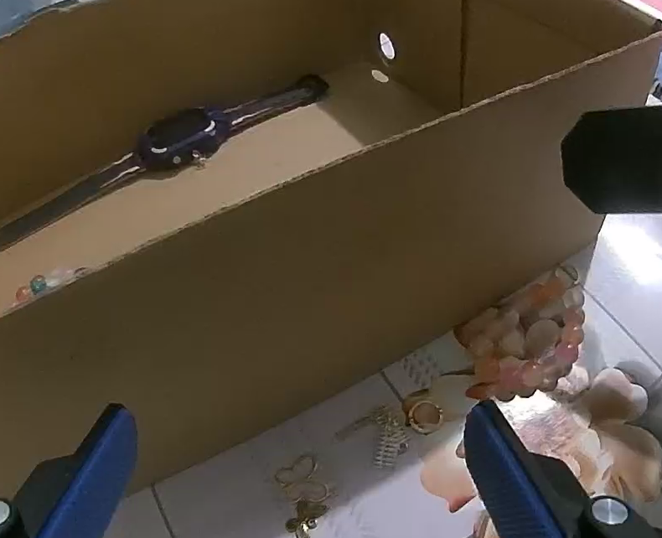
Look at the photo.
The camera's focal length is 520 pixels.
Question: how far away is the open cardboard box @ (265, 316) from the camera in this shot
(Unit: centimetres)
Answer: 13 centimeters

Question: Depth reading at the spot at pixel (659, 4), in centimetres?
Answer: 35 centimeters

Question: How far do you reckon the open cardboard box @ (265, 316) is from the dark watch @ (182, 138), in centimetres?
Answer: 19 centimeters

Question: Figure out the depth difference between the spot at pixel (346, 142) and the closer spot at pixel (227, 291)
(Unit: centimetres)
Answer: 18 centimeters

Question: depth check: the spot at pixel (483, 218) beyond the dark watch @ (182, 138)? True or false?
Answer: false

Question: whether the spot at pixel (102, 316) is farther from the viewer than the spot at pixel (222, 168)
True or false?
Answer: false

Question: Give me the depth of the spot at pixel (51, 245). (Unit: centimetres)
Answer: 26 centimeters

